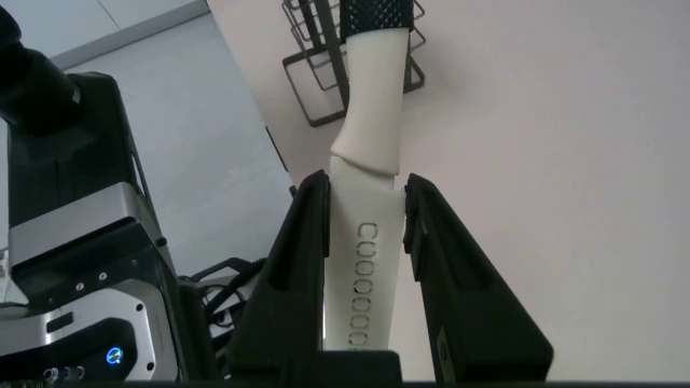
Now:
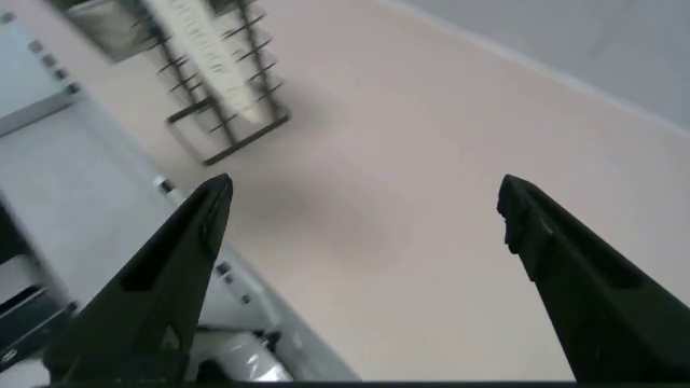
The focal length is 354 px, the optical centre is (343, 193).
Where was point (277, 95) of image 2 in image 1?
[413, 56]
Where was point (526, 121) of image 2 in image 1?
out of view
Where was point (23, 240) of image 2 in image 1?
[131, 164]
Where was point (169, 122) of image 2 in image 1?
[284, 63]
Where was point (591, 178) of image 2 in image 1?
out of view
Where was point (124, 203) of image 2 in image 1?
[243, 116]
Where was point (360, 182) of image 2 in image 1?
[493, 199]
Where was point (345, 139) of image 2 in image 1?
[488, 132]
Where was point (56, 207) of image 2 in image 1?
[189, 107]
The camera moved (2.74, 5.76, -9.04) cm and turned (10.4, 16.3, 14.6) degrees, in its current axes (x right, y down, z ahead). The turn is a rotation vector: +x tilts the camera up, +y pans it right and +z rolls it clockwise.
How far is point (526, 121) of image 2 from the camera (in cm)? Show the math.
Same point in image 1: out of view, so can't triangulate
Depth ≈ 49.9 cm
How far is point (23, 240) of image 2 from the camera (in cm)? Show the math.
Same point in image 1: (131, 164)
Lens distortion: small
With the camera's turn undone = (131, 164) rotated by (-10.4, -16.3, -14.6) degrees = (-36, 315)
Parallax in y = 315 − 240 = 75 px
Pixels from centre = 315 − 193 = 122 px
Depth = (focal length × move down − pixels from centre × move ahead) ÷ parallax = (354 × 5.76 − 122 × (-9.04)) ÷ 75 = (2039.04 − (-1102.88)) ÷ 75 = 3141.92 ÷ 75 = 41.9 cm
